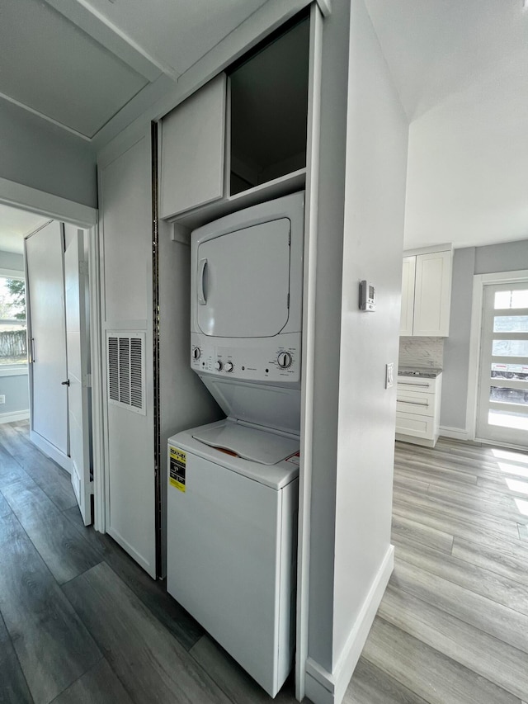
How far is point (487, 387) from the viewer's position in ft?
12.2

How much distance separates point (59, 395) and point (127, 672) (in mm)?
2515

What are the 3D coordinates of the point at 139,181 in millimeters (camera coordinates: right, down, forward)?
(-655, -896, 1544)

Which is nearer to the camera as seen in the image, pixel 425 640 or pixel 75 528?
pixel 425 640

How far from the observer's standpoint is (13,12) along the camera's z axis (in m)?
1.02

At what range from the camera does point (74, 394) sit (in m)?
2.25

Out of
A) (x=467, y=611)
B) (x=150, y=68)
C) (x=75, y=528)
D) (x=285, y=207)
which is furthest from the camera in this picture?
(x=75, y=528)

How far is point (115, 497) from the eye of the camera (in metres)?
1.84

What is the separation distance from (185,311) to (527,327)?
3984 mm

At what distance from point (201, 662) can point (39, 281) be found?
141 inches

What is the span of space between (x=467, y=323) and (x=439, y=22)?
11.4 ft

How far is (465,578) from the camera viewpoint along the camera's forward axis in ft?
5.46

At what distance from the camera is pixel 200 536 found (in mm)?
1251

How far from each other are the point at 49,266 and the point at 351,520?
135 inches

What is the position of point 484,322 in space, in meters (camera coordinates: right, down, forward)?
(2.80, -0.38, 3.71)

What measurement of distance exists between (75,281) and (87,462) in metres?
1.25

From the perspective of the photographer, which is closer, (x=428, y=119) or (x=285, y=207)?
(x=285, y=207)

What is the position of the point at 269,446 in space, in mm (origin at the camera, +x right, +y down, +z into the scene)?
(23, 411, 1280)

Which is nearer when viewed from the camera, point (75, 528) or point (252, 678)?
point (252, 678)

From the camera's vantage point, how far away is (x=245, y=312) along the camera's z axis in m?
1.19

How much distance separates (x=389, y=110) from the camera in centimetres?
132

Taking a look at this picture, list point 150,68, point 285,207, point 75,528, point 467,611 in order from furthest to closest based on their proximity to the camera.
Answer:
point 75,528 > point 467,611 > point 150,68 > point 285,207

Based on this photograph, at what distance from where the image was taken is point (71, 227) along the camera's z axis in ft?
7.67
